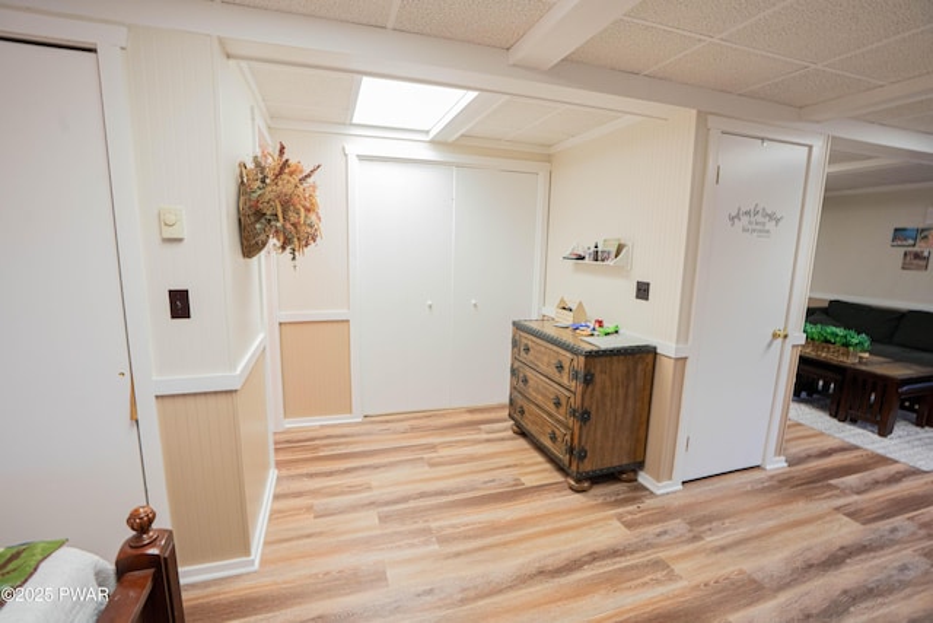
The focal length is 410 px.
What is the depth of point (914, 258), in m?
4.59
